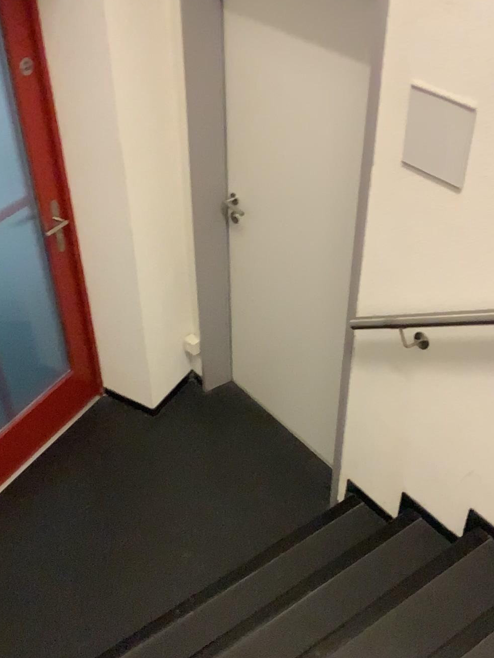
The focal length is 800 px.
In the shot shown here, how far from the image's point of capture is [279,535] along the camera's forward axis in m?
3.11

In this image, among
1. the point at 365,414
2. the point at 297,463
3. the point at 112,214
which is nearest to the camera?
the point at 365,414

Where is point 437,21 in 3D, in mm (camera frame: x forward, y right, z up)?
(1981, 458, 739)

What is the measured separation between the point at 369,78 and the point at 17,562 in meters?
2.20

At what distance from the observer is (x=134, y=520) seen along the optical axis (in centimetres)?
325

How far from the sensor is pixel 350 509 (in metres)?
3.11

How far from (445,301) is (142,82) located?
1.38 meters

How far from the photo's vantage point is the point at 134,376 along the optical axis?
3600mm

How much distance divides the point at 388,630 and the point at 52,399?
6.35 feet

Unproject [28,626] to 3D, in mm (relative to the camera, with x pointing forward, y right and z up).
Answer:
(2846, -792, -1081)

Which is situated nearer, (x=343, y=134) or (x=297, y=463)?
(x=343, y=134)

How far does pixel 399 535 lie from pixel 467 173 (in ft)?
4.44

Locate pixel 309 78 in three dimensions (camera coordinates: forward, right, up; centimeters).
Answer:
(264, 20, 81)

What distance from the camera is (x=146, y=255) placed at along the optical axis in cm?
329

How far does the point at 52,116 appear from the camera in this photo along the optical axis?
2.99 metres

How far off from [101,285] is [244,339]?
2.36ft

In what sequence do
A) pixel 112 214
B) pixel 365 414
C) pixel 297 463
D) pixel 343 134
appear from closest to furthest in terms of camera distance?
1. pixel 343 134
2. pixel 365 414
3. pixel 112 214
4. pixel 297 463

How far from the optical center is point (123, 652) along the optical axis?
2.63 m

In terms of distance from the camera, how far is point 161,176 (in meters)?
3.17

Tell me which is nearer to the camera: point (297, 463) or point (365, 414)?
point (365, 414)

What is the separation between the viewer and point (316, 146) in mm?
2737

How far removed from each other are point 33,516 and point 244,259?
1.40m
